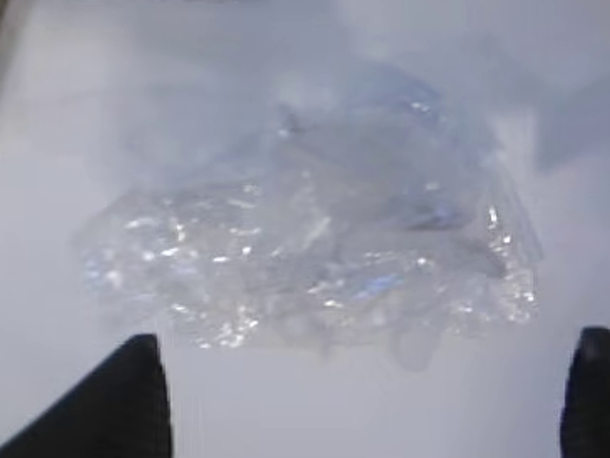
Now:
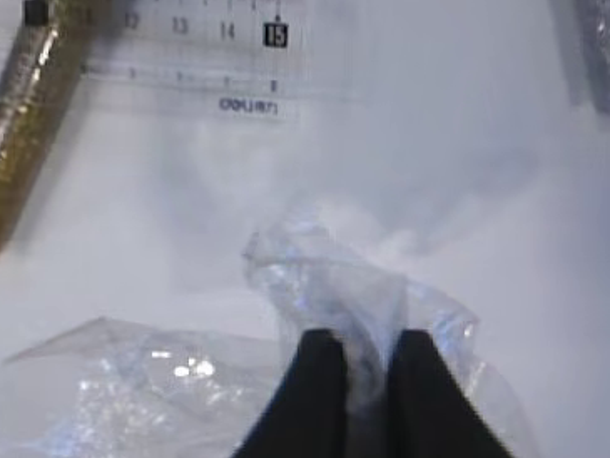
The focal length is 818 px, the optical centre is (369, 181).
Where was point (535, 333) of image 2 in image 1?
[556, 240]
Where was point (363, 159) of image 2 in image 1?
[357, 46]
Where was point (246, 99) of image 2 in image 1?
out of view
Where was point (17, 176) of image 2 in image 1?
out of view
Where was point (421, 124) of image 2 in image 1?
[424, 1]
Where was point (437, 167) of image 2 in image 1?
[442, 53]
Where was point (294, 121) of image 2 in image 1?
out of view
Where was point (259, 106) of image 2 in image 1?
out of view
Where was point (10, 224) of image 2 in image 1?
out of view
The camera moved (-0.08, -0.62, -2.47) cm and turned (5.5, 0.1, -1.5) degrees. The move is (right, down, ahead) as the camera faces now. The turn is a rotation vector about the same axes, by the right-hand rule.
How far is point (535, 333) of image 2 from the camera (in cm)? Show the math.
Match in image 1: (556, 240)
Lens distortion: small
Corrected for the turn = (556, 240) rotated by (-5.5, -0.1, 1.5) degrees = (554, 325)
Disparity in x = 554 - 535 = 19 px
Pixels from centre = 554 - 369 = 185 px
Depth = (focal length × move right - pixels from centre × move ahead) / disparity = (818 × (-0.08) - 185 × (-2.47)) / 19 = (-65.44 - (-456.95)) / 19 = 391.51 / 19 = 20.6 cm
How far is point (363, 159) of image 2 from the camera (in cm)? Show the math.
Match in image 1: (357, 46)
Lens distortion: small
Corrected for the turn = (357, 46) rotated by (-5.5, -0.1, 1.5) degrees = (358, 125)
Disparity in y = 125 - 159 = -34 px
Pixels from centre = 125 - 181 = -56 px
Depth = (focal length × move down - pixels from centre × move ahead) / disparity = (818 × (-0.62) - (-56) × (-2.47)) / (-34) = (-507.16 - 138.32) / (-34) = -645.48 / (-34) = 19.0 cm
